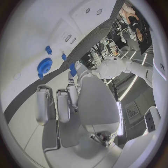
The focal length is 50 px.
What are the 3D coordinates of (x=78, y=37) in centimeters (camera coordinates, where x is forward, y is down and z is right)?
(15.7, -15.3, -1.6)

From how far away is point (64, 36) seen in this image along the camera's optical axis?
106 millimetres

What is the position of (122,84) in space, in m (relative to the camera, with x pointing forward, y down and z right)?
(2.413, 0.015, 2.577)

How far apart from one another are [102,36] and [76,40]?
1.166 ft

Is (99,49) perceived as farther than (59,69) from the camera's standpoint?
Yes

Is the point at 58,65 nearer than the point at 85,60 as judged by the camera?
Yes

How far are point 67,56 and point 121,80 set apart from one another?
12.379 feet

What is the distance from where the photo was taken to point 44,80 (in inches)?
10.12

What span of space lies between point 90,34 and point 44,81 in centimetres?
36.5

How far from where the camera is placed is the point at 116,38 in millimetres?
1740

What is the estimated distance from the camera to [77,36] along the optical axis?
14.7 centimetres

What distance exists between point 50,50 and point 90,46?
1.388ft

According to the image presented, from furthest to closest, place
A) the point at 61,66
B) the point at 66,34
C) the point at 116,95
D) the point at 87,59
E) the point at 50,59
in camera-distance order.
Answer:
1. the point at 87,59
2. the point at 116,95
3. the point at 61,66
4. the point at 50,59
5. the point at 66,34

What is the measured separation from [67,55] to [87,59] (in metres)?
1.470

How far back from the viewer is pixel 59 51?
15.9cm

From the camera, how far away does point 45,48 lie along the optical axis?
0.089 meters

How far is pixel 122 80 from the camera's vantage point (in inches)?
104.22

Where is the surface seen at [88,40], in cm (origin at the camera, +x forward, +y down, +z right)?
(27.1, -24.0, 4.1)

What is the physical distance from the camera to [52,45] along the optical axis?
10.2cm

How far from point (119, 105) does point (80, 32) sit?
0.705 meters

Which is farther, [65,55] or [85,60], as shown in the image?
[85,60]

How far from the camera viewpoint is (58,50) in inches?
5.63

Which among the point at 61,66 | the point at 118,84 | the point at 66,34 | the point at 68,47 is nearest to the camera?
the point at 66,34
